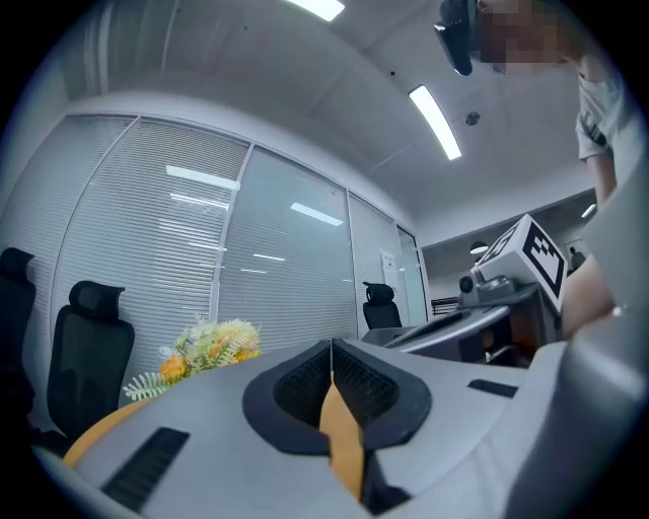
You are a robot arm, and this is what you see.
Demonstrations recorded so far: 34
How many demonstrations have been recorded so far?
A total of 34 demonstrations have been recorded so far.
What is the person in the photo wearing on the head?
A dark cap
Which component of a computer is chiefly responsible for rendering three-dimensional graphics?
The graphics processing unit
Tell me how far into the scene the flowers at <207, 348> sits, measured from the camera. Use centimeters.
14.0cm.
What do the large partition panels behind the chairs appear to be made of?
The partition panels appear to be made of glass, with blinds visible at some of them.
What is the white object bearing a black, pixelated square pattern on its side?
It is a box-shaped marker block printed with a fiducial-style pattern.
